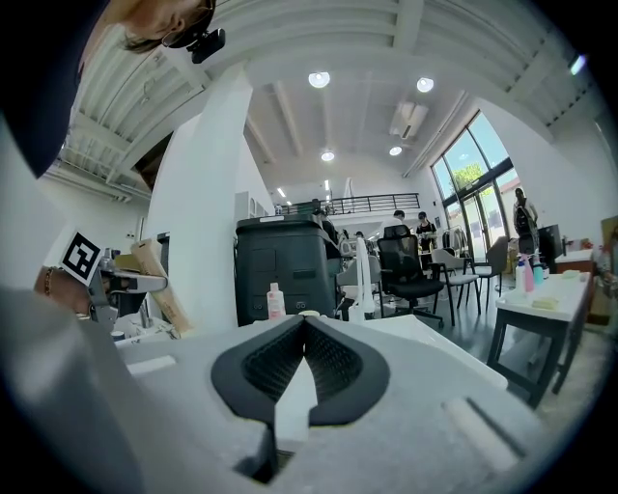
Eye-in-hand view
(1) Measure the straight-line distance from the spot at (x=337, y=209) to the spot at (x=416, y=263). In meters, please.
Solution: 4.54 m
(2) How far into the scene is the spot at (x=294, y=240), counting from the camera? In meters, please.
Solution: 0.77 m
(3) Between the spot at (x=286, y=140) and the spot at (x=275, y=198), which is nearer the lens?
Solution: the spot at (x=286, y=140)
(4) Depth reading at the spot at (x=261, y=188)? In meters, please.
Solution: 3.12 m
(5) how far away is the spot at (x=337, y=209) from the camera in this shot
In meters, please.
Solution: 5.70 m
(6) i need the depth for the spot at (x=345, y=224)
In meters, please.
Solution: 5.49 m
